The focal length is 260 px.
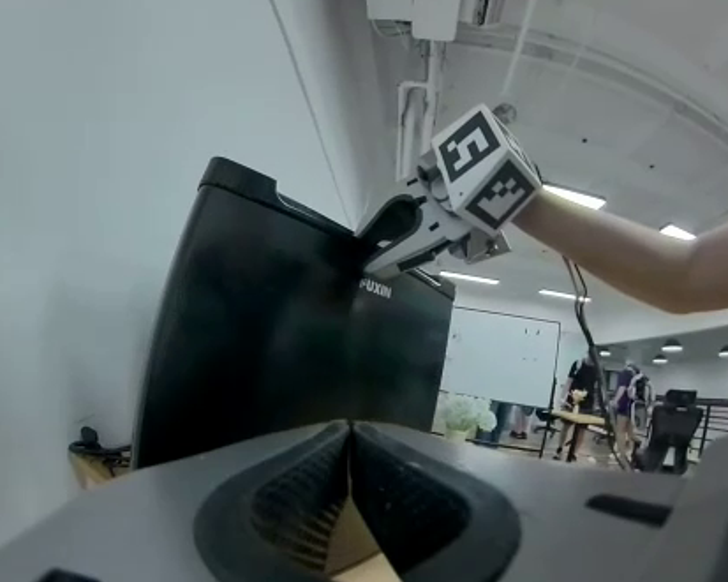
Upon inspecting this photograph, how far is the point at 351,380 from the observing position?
29.8 centimetres

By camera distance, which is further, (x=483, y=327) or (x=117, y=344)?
(x=483, y=327)

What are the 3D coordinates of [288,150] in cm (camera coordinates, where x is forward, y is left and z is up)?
(104.7, 32.3, 61.1)

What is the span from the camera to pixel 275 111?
87.8 centimetres

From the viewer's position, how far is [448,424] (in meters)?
0.586

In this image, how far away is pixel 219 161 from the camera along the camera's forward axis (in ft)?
0.625

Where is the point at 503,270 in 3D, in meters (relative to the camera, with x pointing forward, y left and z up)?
(4.784, -2.655, 0.384)

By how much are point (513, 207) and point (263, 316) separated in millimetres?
236

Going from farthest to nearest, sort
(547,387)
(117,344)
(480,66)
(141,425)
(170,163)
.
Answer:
(547,387)
(480,66)
(170,163)
(117,344)
(141,425)

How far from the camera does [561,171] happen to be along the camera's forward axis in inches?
114.64

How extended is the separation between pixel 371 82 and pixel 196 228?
2.571 m

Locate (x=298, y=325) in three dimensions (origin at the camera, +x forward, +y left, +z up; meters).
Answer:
(0.238, 0.060, -0.032)

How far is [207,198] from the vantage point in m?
0.189

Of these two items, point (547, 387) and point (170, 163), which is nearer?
point (170, 163)

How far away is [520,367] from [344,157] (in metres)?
2.668

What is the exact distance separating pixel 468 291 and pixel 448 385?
8.836 ft

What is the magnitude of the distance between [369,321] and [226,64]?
2.706 feet

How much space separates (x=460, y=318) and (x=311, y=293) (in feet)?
9.209

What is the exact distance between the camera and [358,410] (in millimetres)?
295

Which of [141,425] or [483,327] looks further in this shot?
[483,327]

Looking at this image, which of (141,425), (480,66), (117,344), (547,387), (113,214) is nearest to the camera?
(141,425)

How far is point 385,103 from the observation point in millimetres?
2317

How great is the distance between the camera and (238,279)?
20.5cm
